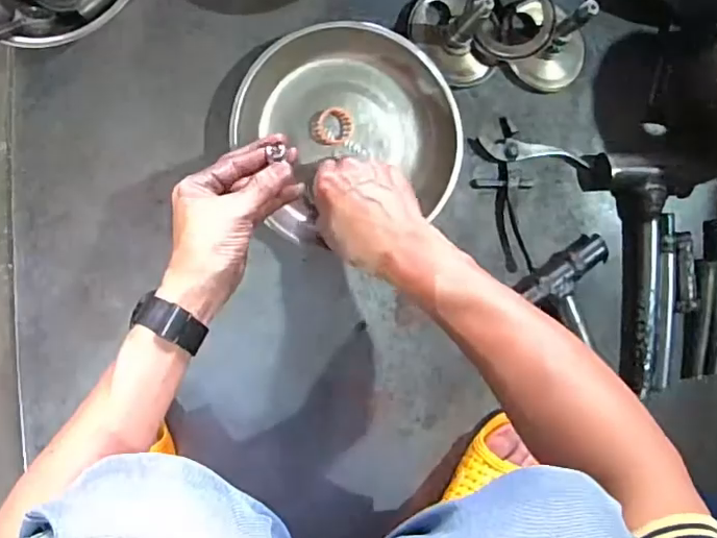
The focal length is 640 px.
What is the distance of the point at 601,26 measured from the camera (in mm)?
636

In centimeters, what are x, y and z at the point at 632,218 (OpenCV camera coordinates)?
(28.9, -4.3, 62.0)

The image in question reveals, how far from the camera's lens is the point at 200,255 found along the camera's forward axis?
1.385 ft

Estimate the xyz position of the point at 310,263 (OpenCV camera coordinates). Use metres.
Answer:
(-0.044, -0.005, 0.585)

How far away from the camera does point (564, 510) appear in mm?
247

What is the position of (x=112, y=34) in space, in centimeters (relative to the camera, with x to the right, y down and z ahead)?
(-22.5, -22.3, 54.2)

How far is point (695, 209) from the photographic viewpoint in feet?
2.16

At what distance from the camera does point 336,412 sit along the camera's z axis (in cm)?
60.8

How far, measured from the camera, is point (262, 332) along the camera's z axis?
0.58 m

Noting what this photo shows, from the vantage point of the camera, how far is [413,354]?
0.61m

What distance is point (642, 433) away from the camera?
34.0cm

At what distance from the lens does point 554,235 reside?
24.64 inches

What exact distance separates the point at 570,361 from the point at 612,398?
0.04 meters

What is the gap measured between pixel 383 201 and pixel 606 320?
0.30 meters

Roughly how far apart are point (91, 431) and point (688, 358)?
61.4 cm
